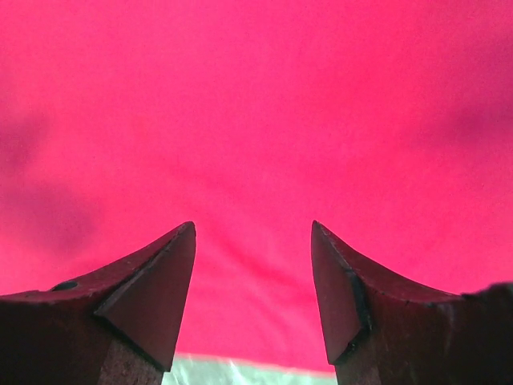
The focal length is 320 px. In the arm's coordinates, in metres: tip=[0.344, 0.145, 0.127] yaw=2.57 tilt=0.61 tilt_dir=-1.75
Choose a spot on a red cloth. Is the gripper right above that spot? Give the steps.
Red cloth: pixel (248, 119)
Where the gripper would land: (295, 171)
Gap right in the image: about -0.038 m
Gap up in the image: about 0.040 m
Image right, in the arm's axes = (cos(yaw), sin(yaw)) = (cos(2.57), sin(2.57)) = (-0.841, 0.541)
Image up, in the arm's axes = (-sin(yaw), cos(yaw)) = (-0.541, -0.841)
Move = gap right * image right + gap up * image up = -0.038 * (-0.841, 0.541) + 0.040 * (-0.541, -0.841) = (0.010, -0.054) m
Goal = tip + move = (0.344, 0.145) + (0.010, -0.054) = (0.354, 0.091) m
Distance to move = sqrt(0.010^2 + (-0.054)^2) = 0.055 m
Lined up (within 0.02 m)? 0.055 >= 0.02, so no
